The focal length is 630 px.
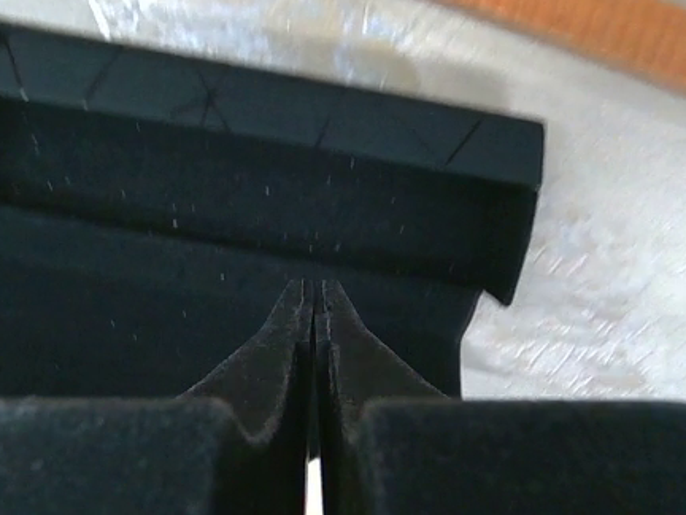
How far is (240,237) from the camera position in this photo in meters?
0.19

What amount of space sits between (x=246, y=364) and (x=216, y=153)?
0.10 m

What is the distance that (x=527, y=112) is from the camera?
19.3cm

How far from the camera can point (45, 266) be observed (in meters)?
0.19

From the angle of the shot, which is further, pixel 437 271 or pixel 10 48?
pixel 437 271

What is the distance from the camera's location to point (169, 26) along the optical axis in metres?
0.17

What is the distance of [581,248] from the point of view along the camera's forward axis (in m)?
0.21

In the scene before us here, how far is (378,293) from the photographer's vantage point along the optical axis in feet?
0.64

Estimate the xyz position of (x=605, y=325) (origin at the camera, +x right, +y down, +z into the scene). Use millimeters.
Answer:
(88, 22, 214)

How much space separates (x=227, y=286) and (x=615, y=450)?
0.546ft

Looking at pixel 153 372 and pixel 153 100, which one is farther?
pixel 153 372

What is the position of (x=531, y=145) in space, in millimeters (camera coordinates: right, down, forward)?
(49, -30, 164)

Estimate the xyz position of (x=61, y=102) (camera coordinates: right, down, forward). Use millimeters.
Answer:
(-67, -37, 143)

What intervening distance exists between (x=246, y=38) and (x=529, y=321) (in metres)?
0.13

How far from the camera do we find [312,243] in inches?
7.50

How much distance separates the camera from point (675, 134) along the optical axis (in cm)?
20.0

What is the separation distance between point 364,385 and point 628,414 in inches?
2.04

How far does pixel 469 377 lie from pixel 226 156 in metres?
0.11

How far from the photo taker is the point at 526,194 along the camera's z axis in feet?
0.56

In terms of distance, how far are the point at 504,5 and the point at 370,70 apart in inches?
1.68

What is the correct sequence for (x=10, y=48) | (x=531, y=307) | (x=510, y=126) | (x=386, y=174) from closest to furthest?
(x=10, y=48) < (x=510, y=126) < (x=386, y=174) < (x=531, y=307)

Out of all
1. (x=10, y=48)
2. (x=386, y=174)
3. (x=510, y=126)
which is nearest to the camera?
(x=10, y=48)
